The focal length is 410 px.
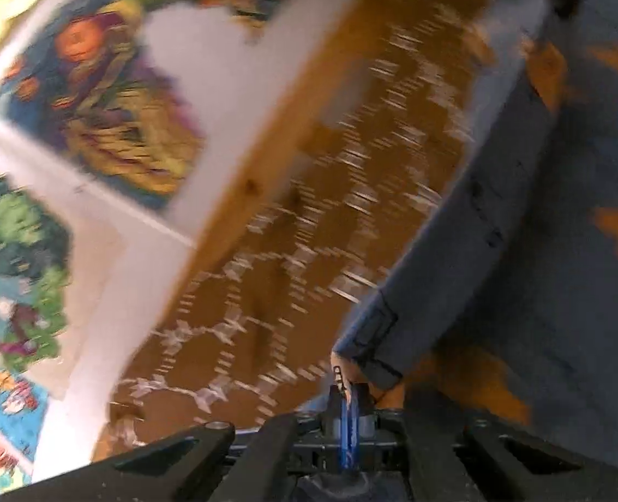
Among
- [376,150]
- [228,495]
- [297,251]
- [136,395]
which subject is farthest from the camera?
[376,150]

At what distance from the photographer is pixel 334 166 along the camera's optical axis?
1.580 ft

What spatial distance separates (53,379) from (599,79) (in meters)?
0.74

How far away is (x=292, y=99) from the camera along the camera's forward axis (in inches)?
21.00

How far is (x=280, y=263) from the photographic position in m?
0.41

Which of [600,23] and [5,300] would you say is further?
[5,300]

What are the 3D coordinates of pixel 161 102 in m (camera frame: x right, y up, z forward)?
(-0.218, 0.222, 0.543)

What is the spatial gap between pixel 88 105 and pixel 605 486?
0.65m

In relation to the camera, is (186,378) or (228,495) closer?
(228,495)

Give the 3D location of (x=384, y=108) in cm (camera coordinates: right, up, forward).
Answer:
(9.3, 18.4, 49.3)

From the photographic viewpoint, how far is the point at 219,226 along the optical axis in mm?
506

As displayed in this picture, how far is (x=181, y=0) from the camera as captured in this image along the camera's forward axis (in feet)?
1.77

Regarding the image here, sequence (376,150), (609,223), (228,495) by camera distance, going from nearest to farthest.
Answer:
(228,495), (609,223), (376,150)

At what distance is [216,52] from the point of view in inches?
22.18

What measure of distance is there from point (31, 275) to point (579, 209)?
64.1cm

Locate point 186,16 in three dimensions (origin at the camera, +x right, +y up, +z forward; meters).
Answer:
(-0.200, 0.374, 0.545)

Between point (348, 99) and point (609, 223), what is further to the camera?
point (348, 99)

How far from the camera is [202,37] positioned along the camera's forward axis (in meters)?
0.56

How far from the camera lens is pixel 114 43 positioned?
0.51 metres

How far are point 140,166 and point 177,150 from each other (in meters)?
0.06

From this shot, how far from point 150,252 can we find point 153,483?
52.2cm

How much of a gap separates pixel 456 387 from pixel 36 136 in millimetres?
618

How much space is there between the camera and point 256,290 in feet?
1.30
